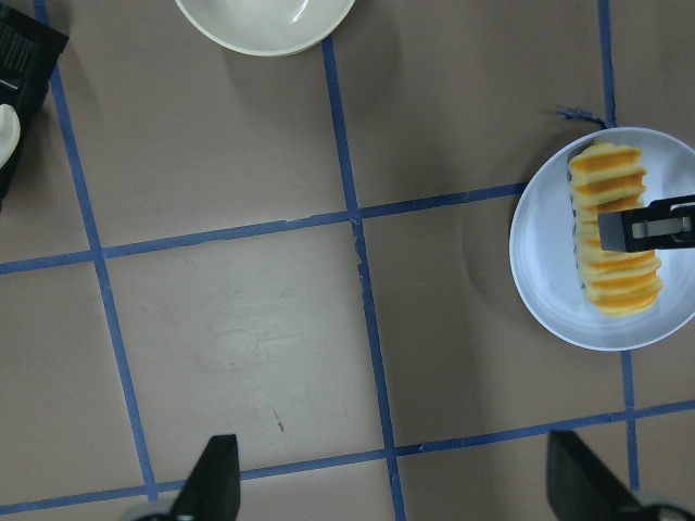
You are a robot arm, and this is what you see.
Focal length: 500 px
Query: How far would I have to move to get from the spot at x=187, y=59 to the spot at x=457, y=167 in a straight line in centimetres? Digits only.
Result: 25.9
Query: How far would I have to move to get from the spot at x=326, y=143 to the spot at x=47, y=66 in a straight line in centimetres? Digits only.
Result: 24.5
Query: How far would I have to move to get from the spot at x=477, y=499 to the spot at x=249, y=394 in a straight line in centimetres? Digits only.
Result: 25.5
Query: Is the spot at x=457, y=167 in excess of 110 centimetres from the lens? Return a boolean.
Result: false
